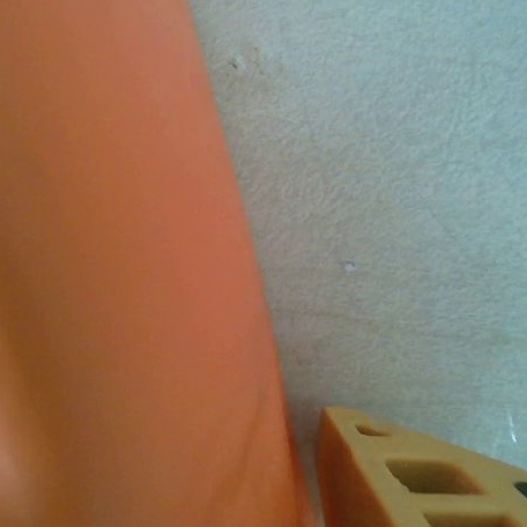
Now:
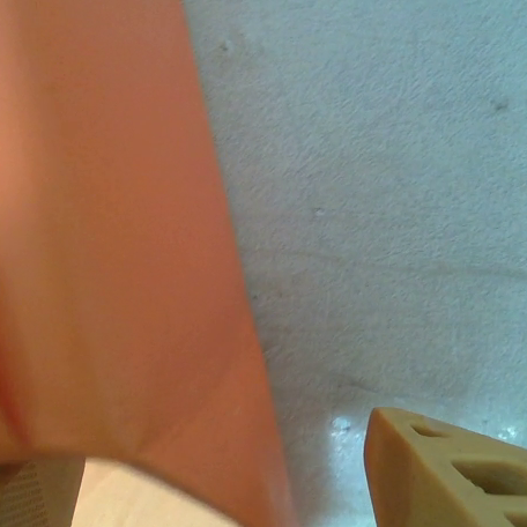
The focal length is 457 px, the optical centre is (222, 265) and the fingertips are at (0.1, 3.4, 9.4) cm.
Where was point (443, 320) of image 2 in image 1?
[497, 397]
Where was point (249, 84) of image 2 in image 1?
[264, 110]
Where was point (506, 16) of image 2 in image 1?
out of view
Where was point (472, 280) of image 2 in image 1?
out of view
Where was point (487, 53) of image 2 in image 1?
out of view
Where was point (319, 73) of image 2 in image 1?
[352, 99]
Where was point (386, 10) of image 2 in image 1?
[438, 23]
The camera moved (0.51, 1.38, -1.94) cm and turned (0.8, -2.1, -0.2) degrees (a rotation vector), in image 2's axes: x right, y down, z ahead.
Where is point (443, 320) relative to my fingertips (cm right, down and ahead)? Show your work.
In image 1: (497, 397)
Lens distortion: small
Corrected for the turn = (497, 397) rotated by (-0.8, 2.1, 0.2) degrees = (521, 408)
Parallax in y = 408 − 320 = 88 px
Pixels from centre = 408 − 265 = 143 px
Depth = (focal length × move down − pixels from centre × move ahead) ÷ parallax = (457 × 1.38 − 143 × (-1.94)) ÷ 88 = (630.66 − (-277.42)) ÷ 88 = 908.08 ÷ 88 = 10.3 cm
Right of the camera = (x − centre x) × depth ÷ focal length = (443 − 222) × 10.3 ÷ 457 = 5.0 cm
Down from the camera = (y − centre y) × depth ÷ focal length = (320 − 265) × 10.3 ÷ 457 = 1.2 cm
From the fingertips = (right, down, depth) − fingertips = (5.0, 1.2, 10.3) − (0.1, 3.4, 9.4) = (4.9, -2.2, 0.9) cm
Between the fingers? no
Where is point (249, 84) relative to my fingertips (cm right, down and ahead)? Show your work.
In image 1: (264, 110)
Lens distortion: small
Corrected for the turn = (264, 110) rotated by (-0.8, 2.1, 0.2) degrees = (281, 117)
Parallax in y = 117 − 84 = 33 px
Pixels from centre = 117 − 265 = -148 px
Depth = (focal length × move down − pixels from centre × move ahead) ÷ parallax = (457 × 1.38 − (-148) × (-1.94)) ÷ 33 = (630.66 − 287.12) ÷ 33 = 343.54 ÷ 33 = 10.4 cm
Right of the camera = (x − centre x) × depth ÷ focal length = (249 − 222) × 10.4 ÷ 457 = 0.6 cm
Down from the camera = (y − centre y) × depth ÷ focal length = (84 − 265) × 10.4 ÷ 457 = -4.1 cm
From the fingertips = (right, down, depth) − fingertips = (0.6, -4.1, 10.4) − (0.1, 3.4, 9.4) = (0.5, -7.5, 1.0) cm
Between the fingers? no
